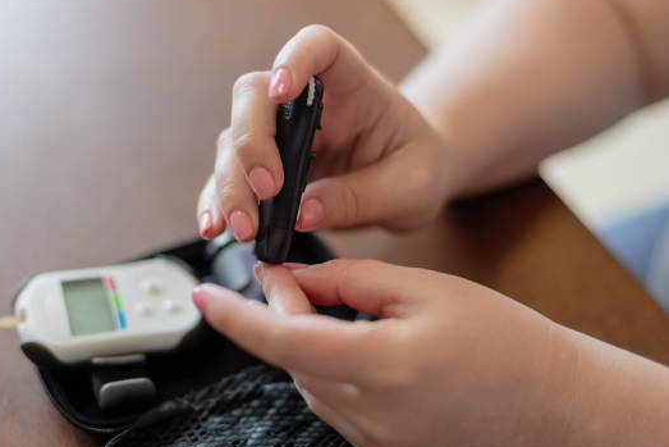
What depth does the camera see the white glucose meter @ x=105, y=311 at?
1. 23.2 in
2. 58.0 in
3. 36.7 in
1
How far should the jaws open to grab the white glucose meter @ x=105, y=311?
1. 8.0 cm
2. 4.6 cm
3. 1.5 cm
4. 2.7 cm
2
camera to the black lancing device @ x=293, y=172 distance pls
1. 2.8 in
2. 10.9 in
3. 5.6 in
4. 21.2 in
4
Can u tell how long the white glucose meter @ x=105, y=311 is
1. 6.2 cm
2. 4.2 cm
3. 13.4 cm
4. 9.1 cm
4
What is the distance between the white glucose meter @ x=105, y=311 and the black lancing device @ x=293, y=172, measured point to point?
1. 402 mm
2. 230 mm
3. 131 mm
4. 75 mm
3
